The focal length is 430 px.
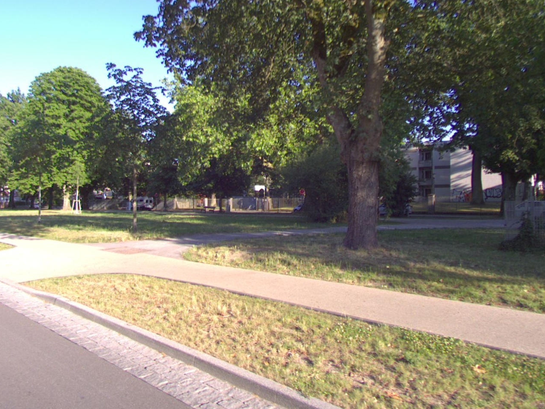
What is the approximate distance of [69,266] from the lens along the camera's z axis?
9.21 metres

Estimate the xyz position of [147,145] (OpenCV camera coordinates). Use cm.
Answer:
(-453, -207, 1514)

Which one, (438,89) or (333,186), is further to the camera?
(333,186)

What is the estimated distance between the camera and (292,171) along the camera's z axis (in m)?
21.5

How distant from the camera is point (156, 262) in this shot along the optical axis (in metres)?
9.53

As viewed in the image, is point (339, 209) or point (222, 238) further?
point (339, 209)

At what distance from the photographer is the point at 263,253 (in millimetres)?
9618

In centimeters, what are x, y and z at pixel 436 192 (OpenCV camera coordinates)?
(2503, -184, 6932)

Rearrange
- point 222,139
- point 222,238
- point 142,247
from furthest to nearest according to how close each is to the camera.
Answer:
point 222,139 → point 222,238 → point 142,247

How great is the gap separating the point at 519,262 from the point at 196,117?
23913 mm

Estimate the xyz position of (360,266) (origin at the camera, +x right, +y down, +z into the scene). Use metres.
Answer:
(1.58, 1.08, 8.00)

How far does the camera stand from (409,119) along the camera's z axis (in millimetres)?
9009

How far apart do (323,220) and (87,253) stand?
14.0 metres

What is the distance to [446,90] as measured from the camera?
1051 centimetres

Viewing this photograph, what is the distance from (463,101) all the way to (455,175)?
2156 inches

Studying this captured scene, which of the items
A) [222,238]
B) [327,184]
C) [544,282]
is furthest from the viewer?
[327,184]

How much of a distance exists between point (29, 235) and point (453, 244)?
53.1 feet

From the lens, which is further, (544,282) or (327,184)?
(327,184)

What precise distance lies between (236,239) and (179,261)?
4486 mm

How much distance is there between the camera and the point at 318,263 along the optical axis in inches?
328

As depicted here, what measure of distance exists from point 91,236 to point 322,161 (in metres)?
11.5

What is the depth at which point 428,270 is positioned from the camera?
738 centimetres

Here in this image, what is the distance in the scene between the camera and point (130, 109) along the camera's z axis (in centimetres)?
1553
